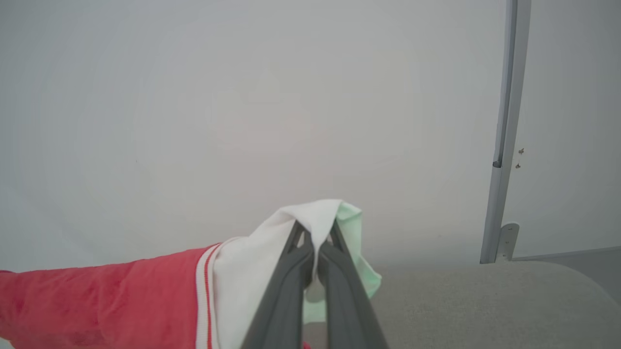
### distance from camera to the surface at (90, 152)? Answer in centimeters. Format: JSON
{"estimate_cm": 57}

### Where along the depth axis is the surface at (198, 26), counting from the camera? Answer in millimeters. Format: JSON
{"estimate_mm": 406}

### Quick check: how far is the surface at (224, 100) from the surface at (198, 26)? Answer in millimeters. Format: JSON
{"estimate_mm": 128}

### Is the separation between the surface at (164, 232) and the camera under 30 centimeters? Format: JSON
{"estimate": false}

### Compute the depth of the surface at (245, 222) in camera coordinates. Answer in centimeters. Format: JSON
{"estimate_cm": 65}

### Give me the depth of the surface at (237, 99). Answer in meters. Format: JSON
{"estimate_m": 0.46}

